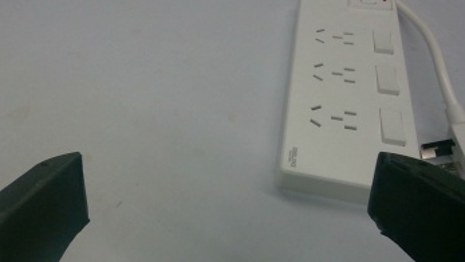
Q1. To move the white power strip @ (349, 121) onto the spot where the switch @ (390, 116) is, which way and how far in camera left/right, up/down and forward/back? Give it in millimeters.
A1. 27 mm right, 4 mm up and 3 mm back

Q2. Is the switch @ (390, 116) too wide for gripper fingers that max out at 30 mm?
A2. nope

